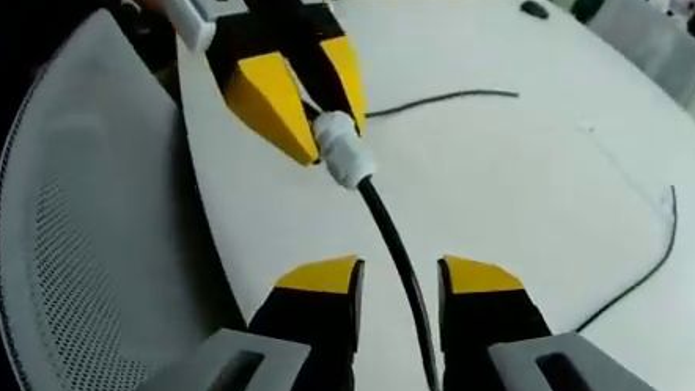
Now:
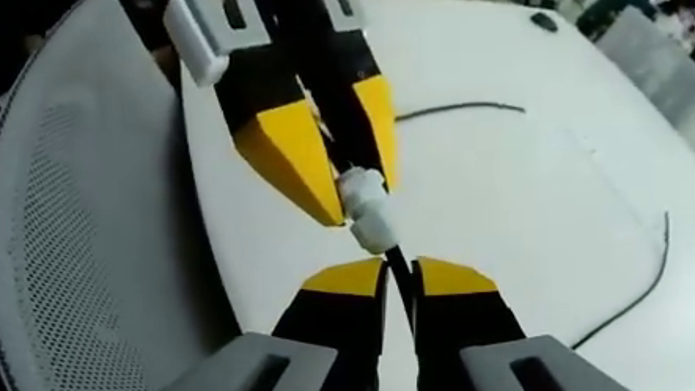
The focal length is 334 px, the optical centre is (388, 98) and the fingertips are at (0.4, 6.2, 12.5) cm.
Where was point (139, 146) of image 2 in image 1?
[144, 154]
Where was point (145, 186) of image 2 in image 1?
[150, 190]
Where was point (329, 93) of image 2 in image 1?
[301, 55]
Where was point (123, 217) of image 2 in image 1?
[131, 215]
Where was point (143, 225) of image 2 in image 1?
[151, 222]
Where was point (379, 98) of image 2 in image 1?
[345, 55]
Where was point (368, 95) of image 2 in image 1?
[335, 51]
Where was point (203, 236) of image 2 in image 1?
[208, 229]
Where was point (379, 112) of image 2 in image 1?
[346, 67]
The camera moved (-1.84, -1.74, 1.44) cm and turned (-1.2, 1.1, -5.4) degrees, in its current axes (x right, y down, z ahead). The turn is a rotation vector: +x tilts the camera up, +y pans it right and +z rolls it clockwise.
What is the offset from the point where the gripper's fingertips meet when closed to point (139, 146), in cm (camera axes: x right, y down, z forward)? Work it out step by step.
Match in image 1: (144, 154)
Lens distortion: too large to triangulate
Depth by eye ≈ 24.6 cm
Right of the camera ≈ -23.3 cm
Down from the camera ≈ 4.5 cm
Offset = (right, down, depth) − fingertips = (-23.3, 4.5, 24.6) − (0.4, 6.2, 12.5) = (-23.7, -1.7, 12.1) cm
Would closing now pinch that exact spot? no
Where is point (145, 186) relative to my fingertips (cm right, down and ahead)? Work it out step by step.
Match in image 1: (150, 190)
Lens distortion: too large to triangulate
Depth by eye ≈ 23.4 cm
Right of the camera ≈ -21.8 cm
Down from the camera ≈ 7.9 cm
Offset = (right, down, depth) − fingertips = (-21.8, 7.9, 23.4) − (0.4, 6.2, 12.5) = (-22.2, 1.7, 10.9) cm
Would closing now pinch that exact spot? no
